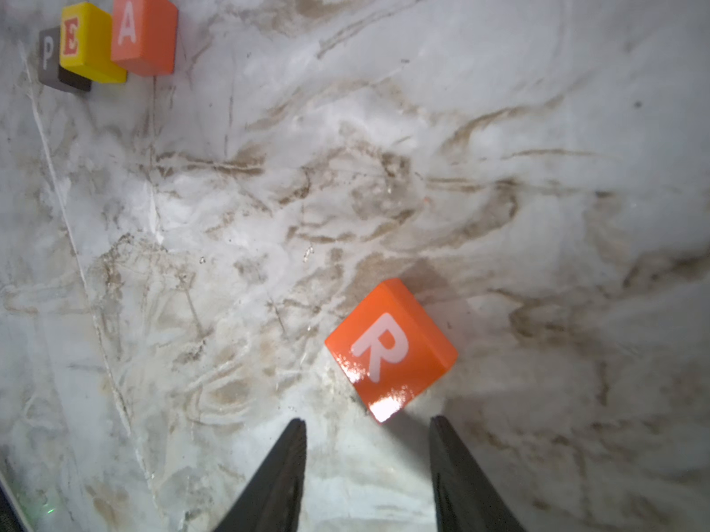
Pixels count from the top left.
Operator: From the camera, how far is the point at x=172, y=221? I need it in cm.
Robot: 16.3 centimeters
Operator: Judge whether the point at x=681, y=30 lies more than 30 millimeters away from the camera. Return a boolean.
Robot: true
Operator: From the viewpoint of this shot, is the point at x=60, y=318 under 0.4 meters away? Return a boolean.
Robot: true
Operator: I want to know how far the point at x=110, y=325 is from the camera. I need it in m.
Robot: 0.198 meters
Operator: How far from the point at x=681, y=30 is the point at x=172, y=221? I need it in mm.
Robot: 199 millimeters
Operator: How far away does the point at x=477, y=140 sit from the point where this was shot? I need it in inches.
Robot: 3.5 inches
